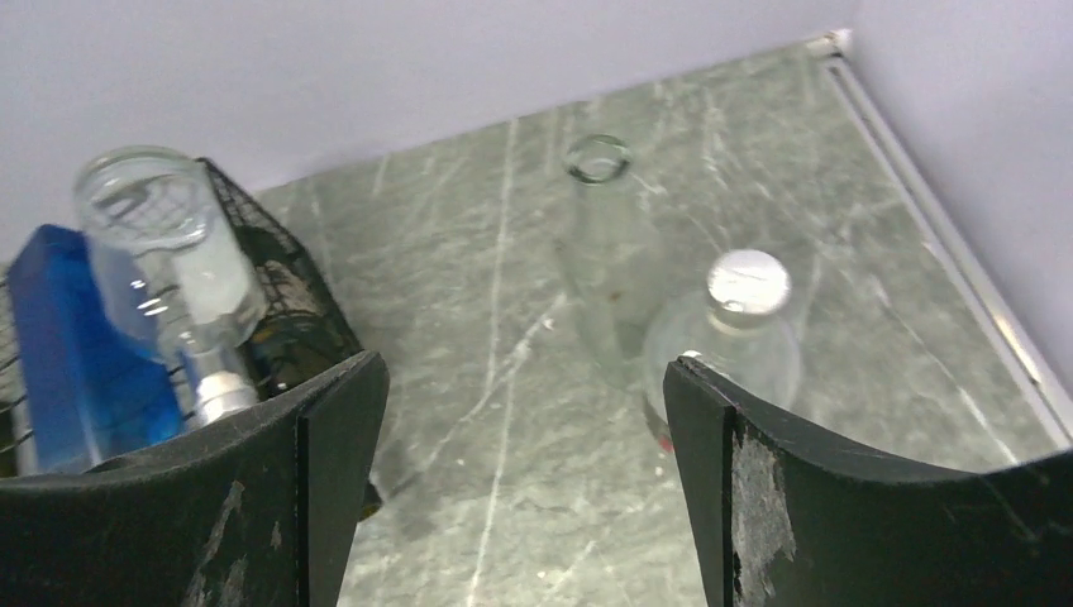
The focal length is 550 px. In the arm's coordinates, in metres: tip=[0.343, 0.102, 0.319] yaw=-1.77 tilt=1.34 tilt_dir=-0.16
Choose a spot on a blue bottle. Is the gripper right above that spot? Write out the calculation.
Blue bottle: pixel (101, 404)
Going straight down, the gripper lands at: (607, 505)
Gap right in the picture ≈ -0.299 m
Gap up in the picture ≈ 0.043 m
Picture right, in the arm's axes = (cos(yaw), sin(yaw)) = (cos(-1.77), sin(-1.77)) = (-0.198, -0.980)
Picture up, in the arm's axes = (-sin(yaw), cos(yaw)) = (0.980, -0.198)
Move = gap right · picture right + gap up · picture up = -0.299 · (-0.198, -0.980) + 0.043 · (0.980, -0.198) = (0.101, 0.285) m
Target = tip + move = (0.343, 0.102) + (0.101, 0.285) = (0.444, 0.387) m
Distance to move = √(0.101² + 0.285²) = 0.302 m
Lined up (within 0.02 m)? 0.302 ≥ 0.02, so no
